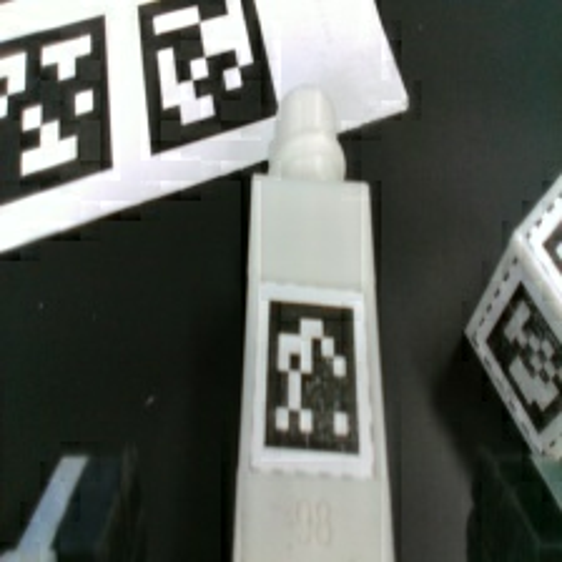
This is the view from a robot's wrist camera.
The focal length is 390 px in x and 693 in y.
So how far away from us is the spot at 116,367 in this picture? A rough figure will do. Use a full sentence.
The estimated depth of the spot at 116,367 from the camera is 5 inches.

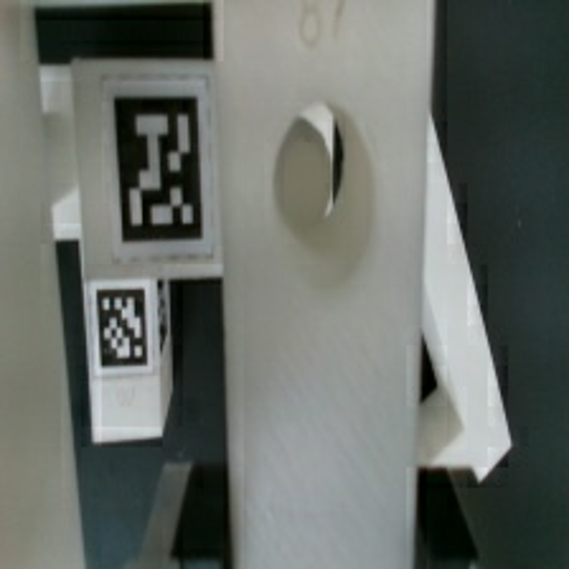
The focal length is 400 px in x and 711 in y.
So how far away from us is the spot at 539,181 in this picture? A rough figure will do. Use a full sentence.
The estimated depth of the spot at 539,181 from the camera is 8 inches.

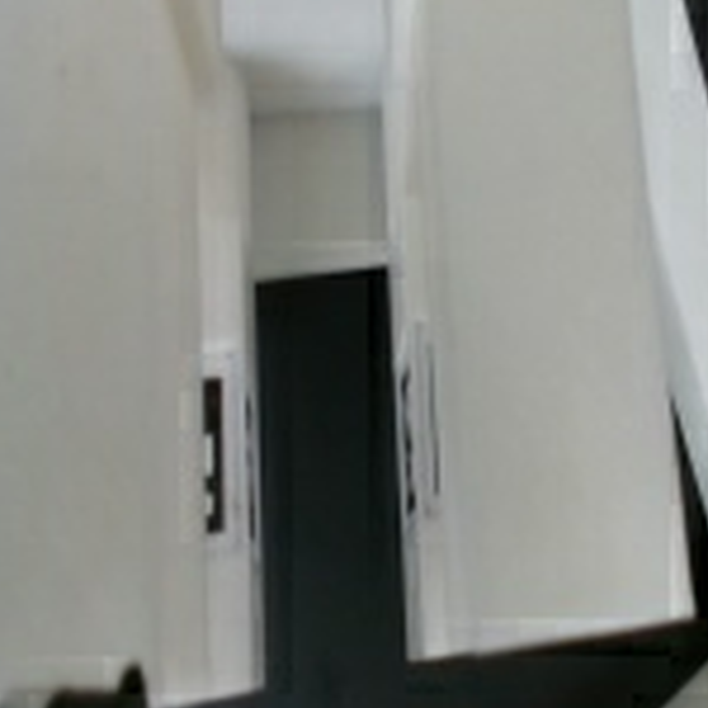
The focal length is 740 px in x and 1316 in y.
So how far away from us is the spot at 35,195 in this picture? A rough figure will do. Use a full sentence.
The estimated depth of the spot at 35,195 from the camera is 4 inches.

